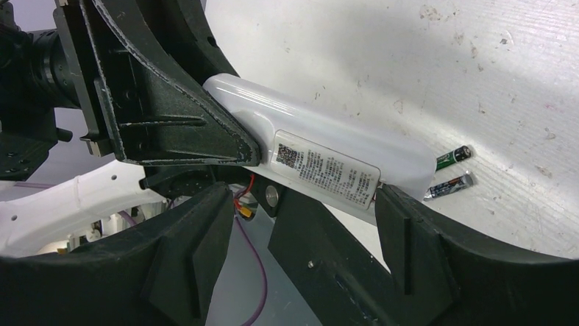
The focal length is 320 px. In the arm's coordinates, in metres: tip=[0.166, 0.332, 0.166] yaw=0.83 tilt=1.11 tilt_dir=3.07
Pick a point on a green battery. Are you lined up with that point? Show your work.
Green battery: pixel (455, 156)
Where the gripper would land if lowered vertically: (327, 183)
Gap right in the image: about -0.003 m
Gap up in the image: about 0.004 m
Image right, in the arm's axes = (cos(yaw), sin(yaw)) = (cos(0.83), sin(0.83)) = (0.675, 0.738)
Image up, in the arm's axes = (-sin(yaw), cos(yaw)) = (-0.738, 0.675)
Move = gap right * image right + gap up * image up = -0.003 * (0.675, 0.738) + 0.004 * (-0.738, 0.675) = (-0.005, 0.000) m
New position = tip + move = (0.166, 0.332) + (-0.005, 0.000) = (0.161, 0.332) m
Length of the move = sqrt((-0.005)^2 + 0.000^2) = 0.005 m
Lined up (within 0.02 m)? 0.005 < 0.02, so yes
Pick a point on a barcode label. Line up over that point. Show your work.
Barcode label: pixel (304, 160)
Where the gripper would land if lowered vertically: (327, 183)
Gap right in the image: about -0.009 m
Gap up in the image: about 0.012 m
Image right, in the arm's axes = (cos(yaw), sin(yaw)) = (cos(0.83), sin(0.83)) = (0.675, 0.738)
Image up, in the arm's axes = (-sin(yaw), cos(yaw)) = (-0.738, 0.675)
Move = gap right * image right + gap up * image up = -0.009 * (0.675, 0.738) + 0.012 * (-0.738, 0.675) = (-0.015, 0.001) m
New position = tip + move = (0.166, 0.332) + (-0.015, 0.001) = (0.151, 0.333) m
Length of the move = sqrt((-0.015)^2 + 0.001^2) = 0.015 m
Already lined up (within 0.02 m)? 0.015 < 0.02, so yes
